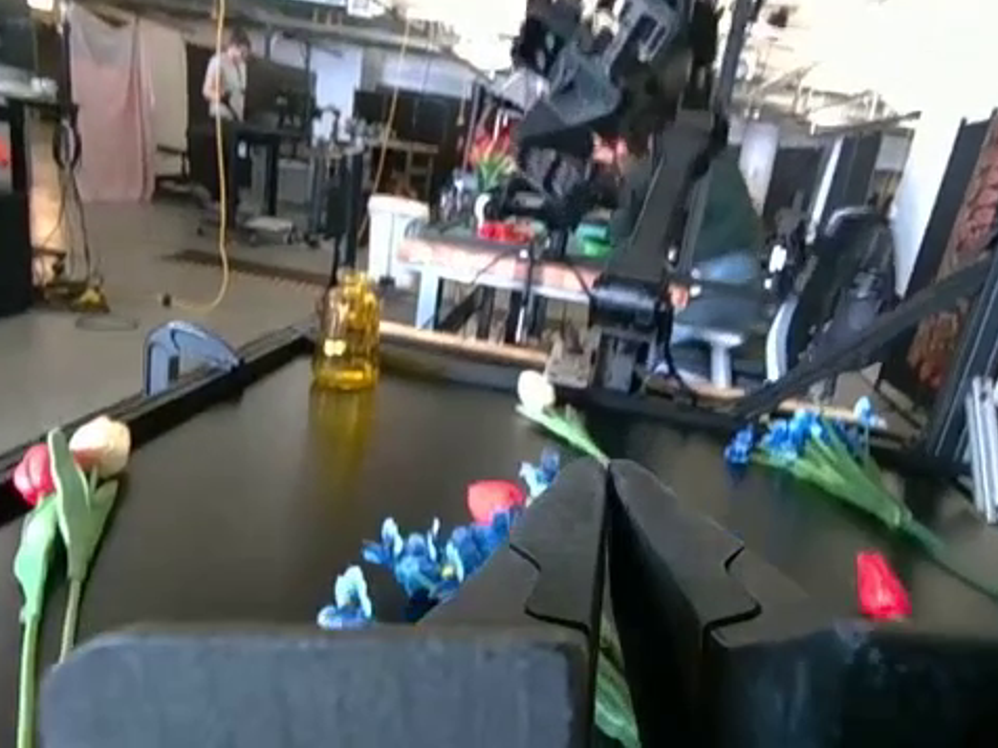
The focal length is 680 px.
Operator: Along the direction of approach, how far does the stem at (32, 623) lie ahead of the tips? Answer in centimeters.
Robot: 16.1
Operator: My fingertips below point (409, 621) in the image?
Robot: no
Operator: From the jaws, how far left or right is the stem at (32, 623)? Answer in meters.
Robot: left 0.254
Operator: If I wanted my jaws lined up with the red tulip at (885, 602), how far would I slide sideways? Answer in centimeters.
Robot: right 19.9
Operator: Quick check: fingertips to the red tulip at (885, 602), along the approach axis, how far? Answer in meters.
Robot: 0.250
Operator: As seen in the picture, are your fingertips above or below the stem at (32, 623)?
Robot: above
